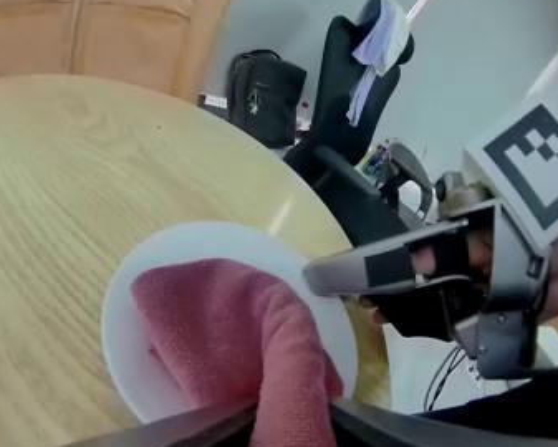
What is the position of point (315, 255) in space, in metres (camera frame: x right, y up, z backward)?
(0.034, -0.030, -0.231)

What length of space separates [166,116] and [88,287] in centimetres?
26.4

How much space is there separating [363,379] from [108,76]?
0.94 metres

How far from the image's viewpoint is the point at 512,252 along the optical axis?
10.2 cm

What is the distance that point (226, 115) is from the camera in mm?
1170

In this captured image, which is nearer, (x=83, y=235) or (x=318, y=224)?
(x=83, y=235)

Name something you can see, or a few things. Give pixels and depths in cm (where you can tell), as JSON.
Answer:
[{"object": "white plate", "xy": [126, 326], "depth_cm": 11.2}, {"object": "red cloth", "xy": [234, 343]}]

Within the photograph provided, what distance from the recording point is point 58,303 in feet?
0.33

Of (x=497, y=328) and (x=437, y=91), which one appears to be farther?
(x=437, y=91)

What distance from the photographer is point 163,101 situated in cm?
34.2

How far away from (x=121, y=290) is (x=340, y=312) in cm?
14.2

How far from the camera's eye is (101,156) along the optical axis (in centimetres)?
19.9

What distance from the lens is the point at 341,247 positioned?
0.27 meters

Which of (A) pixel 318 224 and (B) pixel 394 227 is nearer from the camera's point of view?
(A) pixel 318 224

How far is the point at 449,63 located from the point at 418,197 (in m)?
0.95

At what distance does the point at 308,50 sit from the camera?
43.44 inches

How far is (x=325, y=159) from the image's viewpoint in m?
0.75

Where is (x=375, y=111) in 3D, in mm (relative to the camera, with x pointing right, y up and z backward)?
(421, 512, -1060)
